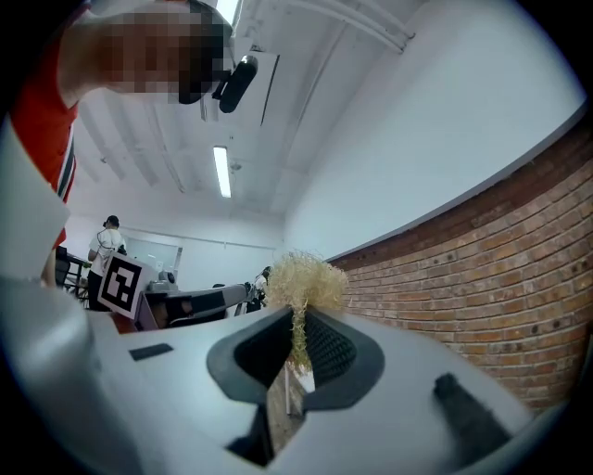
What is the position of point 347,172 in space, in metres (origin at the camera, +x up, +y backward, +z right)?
(0.672, -1.329, 0.509)

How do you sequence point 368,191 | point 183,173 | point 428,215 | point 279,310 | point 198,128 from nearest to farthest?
1. point 279,310
2. point 428,215
3. point 368,191
4. point 198,128
5. point 183,173

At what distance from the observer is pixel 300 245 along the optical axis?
7.778 ft

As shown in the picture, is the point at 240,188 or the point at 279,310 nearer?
the point at 279,310

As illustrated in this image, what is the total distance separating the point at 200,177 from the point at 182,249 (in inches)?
69.22

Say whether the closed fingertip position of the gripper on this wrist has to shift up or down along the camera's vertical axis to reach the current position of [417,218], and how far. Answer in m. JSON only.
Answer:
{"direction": "up", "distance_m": 0.155}

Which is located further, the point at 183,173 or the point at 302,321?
the point at 183,173

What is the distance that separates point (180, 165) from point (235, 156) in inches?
58.91

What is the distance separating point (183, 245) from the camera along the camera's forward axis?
2831mm

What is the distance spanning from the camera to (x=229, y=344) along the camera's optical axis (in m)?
0.05

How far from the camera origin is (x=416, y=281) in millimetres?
690

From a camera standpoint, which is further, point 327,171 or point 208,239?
point 208,239

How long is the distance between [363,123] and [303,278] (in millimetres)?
1670

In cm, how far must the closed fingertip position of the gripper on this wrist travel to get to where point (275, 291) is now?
1.5

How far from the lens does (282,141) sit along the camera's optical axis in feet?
6.73

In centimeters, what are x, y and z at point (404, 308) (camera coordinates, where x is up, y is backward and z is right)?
(-46.3, -72.2, 68.5)

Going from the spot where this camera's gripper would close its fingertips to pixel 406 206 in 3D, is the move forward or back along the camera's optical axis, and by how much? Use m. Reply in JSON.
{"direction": "forward", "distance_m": 0.598}

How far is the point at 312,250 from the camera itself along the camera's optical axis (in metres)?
1.90

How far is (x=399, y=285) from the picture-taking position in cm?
79.8

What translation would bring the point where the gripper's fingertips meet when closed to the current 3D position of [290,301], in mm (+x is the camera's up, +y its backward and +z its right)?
(3, 3, 1)

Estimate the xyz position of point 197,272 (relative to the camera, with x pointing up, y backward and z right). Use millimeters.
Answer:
(-813, -2771, -2326)

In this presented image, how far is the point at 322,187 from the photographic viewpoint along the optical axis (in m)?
1.84

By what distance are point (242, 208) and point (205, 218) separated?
1.01 metres

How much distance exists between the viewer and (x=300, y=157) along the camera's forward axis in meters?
2.23

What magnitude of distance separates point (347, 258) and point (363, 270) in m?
0.26

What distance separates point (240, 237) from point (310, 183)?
2.18m

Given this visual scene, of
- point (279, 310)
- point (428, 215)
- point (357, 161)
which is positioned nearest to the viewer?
point (279, 310)
